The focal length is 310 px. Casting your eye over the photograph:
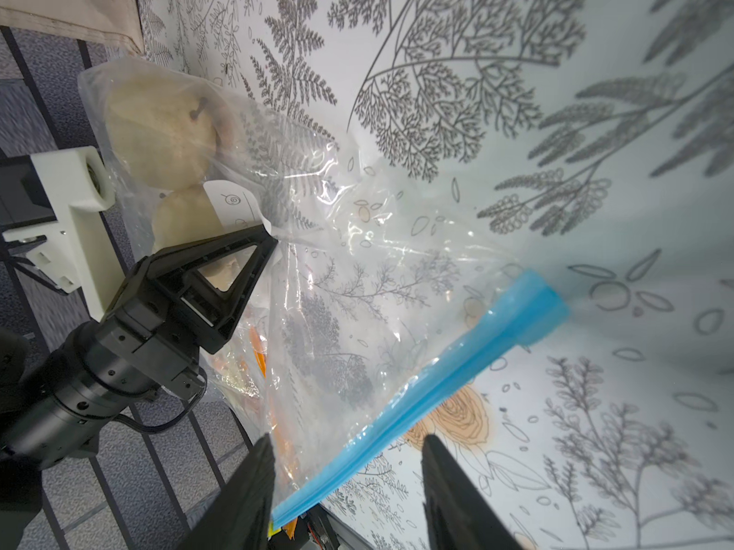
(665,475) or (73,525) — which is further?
(73,525)

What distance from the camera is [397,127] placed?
11.7cm

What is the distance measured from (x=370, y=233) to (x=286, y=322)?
151 mm

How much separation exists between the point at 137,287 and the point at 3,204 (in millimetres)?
72

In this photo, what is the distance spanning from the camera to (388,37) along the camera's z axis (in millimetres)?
108

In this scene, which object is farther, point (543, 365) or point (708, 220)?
point (543, 365)

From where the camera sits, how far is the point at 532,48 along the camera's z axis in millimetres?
81

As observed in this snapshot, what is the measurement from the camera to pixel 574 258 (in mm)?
90

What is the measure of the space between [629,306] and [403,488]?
187 mm

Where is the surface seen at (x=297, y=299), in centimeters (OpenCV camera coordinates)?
(-5.5, 1.8, 23.6)

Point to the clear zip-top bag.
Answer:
(351, 266)

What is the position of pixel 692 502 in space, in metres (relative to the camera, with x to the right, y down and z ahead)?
(0.088, 0.057, 0.090)

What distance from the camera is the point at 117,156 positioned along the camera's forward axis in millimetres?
205

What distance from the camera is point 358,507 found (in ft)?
0.971

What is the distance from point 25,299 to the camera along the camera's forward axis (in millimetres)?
591

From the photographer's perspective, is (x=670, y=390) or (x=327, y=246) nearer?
(x=670, y=390)

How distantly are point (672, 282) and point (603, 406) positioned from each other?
0.136ft

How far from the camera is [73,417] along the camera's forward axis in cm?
18.0
